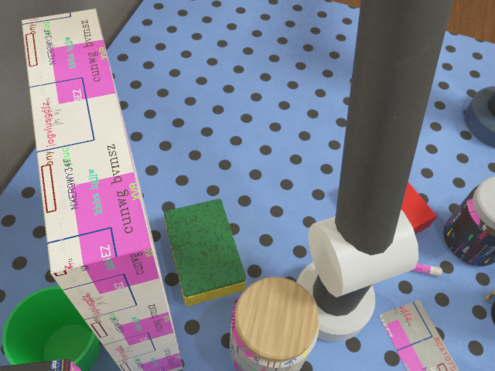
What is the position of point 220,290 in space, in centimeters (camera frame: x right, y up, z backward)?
(-3.0, -11.5, -55.4)

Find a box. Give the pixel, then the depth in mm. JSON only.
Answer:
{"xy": [95, 194], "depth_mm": 296}

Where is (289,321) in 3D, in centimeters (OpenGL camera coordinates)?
(3.7, -12.1, -44.8)

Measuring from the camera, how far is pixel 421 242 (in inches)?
24.67

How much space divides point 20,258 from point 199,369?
247 mm

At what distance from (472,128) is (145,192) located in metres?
0.465

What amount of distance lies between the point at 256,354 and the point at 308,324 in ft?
0.173

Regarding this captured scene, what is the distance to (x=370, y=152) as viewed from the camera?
0.344 m

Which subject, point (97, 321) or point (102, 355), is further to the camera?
point (102, 355)

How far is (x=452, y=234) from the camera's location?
0.603 meters

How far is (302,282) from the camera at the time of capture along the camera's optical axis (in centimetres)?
55.4

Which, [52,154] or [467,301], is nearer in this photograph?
[52,154]

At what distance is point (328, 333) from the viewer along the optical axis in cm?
53.0

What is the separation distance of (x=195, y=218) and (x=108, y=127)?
0.278 meters

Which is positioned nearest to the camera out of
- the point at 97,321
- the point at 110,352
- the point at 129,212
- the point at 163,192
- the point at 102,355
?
the point at 129,212

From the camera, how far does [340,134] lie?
2.338 feet

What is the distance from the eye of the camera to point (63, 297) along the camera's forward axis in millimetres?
504

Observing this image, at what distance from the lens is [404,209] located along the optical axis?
61.8cm

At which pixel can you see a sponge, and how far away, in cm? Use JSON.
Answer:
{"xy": [204, 252], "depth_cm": 56.6}
